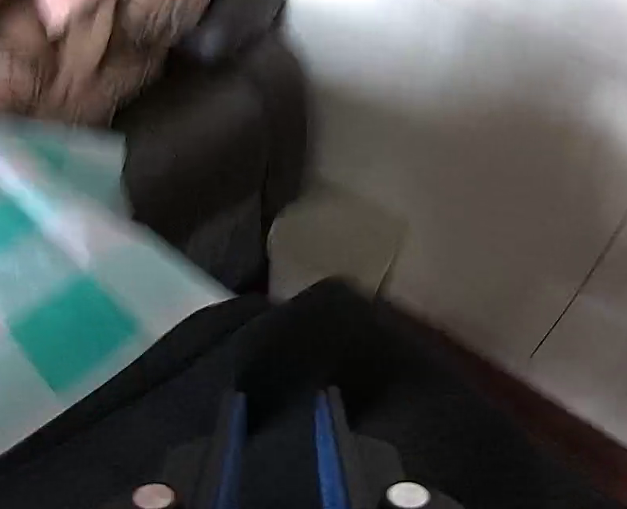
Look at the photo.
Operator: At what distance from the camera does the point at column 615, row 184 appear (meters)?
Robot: roughly 0.660 m
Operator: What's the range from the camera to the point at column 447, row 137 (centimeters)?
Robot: roughly 81.0 cm
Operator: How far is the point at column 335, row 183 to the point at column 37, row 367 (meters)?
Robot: roughly 0.853 m
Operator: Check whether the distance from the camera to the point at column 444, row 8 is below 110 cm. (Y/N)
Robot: Y
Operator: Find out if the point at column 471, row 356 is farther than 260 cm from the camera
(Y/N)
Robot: N
